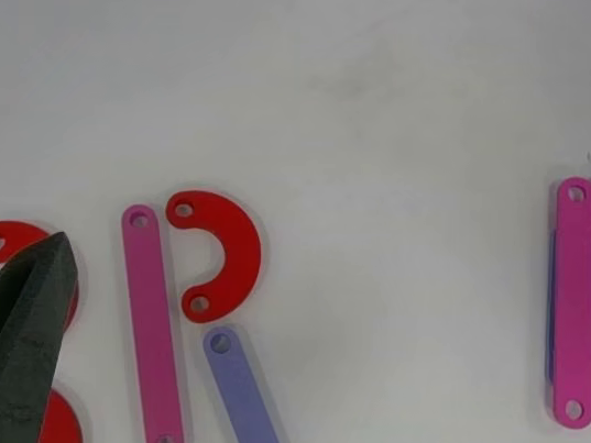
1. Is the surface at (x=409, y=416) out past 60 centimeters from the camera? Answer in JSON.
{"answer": false}
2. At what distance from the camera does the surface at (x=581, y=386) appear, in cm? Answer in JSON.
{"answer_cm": 34.2}
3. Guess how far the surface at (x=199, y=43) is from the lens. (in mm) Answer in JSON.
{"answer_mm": 409}
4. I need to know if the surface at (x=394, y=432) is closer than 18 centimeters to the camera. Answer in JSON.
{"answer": false}
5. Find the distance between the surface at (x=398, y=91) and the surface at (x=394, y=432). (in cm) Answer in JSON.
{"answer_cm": 18.7}
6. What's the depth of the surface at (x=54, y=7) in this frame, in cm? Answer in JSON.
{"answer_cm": 41.3}
